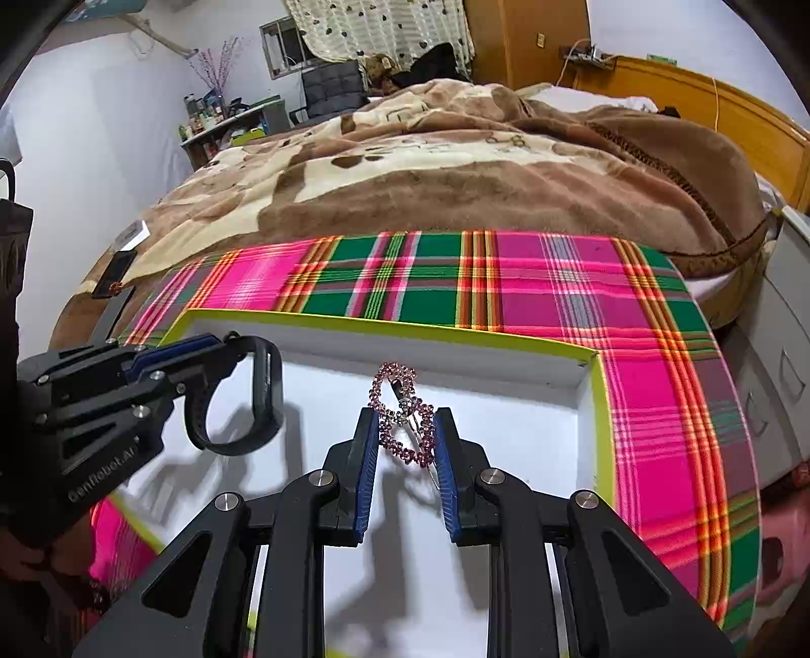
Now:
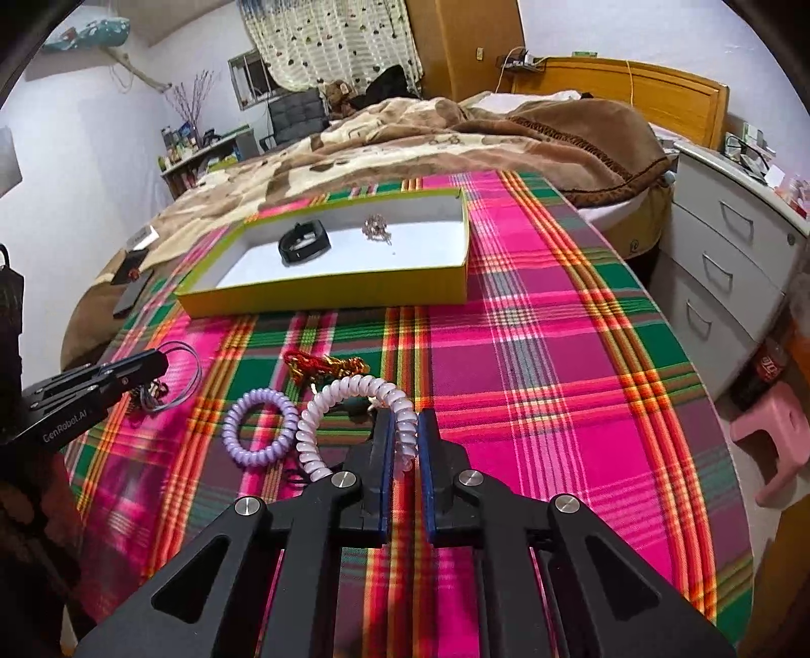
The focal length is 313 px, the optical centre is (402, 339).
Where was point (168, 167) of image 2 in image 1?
[190, 137]
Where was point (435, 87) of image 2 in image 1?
[487, 71]
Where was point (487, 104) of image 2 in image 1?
[550, 98]
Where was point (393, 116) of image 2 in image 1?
[441, 99]
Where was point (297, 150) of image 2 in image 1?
[324, 131]
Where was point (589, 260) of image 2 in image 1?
[730, 529]
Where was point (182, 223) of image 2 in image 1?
[176, 221]
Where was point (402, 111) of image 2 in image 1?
[452, 94]
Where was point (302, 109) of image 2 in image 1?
[339, 81]
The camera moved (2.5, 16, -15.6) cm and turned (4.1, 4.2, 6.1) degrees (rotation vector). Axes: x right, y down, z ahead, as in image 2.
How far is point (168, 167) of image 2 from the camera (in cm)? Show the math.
In image 1: (190, 137)
Lens distortion: too large to triangulate
Depth by eye ≈ 167.5 cm
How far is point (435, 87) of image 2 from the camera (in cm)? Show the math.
In image 1: (487, 71)
Lens distortion: too large to triangulate
Depth by eye ≈ 171.5 cm
